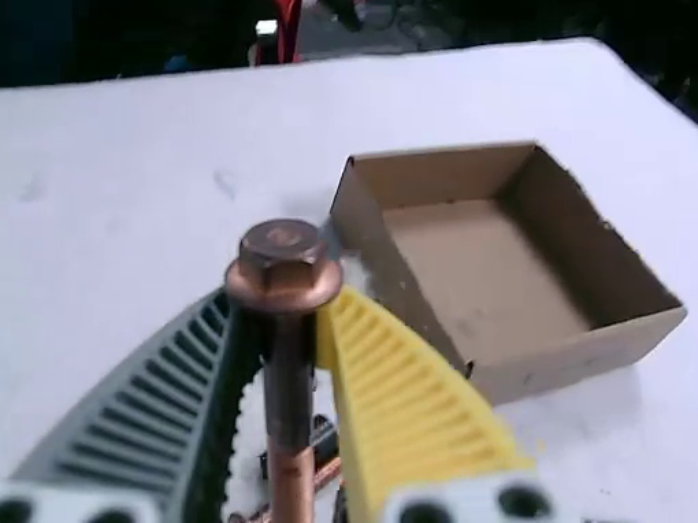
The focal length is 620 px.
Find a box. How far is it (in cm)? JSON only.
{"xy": [483, 243], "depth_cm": 40.7}
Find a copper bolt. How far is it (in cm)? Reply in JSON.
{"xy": [282, 275], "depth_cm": 11.3}
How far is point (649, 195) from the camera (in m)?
0.497
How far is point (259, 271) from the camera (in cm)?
11.3
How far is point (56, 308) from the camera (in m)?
0.310
